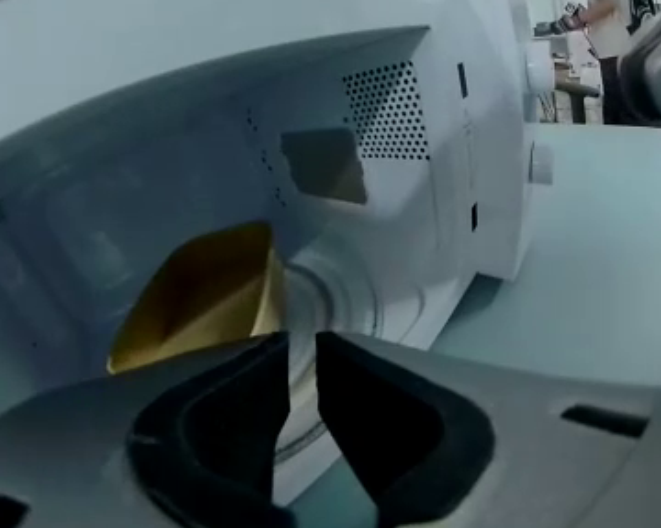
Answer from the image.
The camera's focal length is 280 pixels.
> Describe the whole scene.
A gripper with two dark fingers is in front of an open white microwave, seen at a tilt. Inside are a yellow-gold, open container and a round clear glass turntable, with a patch of small holes on the side wall. The microwave sits on a pale surface, and part of a person and some equipment show in the top right corner.
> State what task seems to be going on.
The gripper seems to be putting a yellow container into a microwave or taking it out.
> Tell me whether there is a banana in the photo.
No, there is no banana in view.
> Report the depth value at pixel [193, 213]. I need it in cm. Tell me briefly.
About 29.3 cm.
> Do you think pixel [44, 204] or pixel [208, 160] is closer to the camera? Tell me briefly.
Pixel [44, 204] is nearer the lens.
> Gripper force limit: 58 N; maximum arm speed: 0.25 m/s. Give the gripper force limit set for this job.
58 N
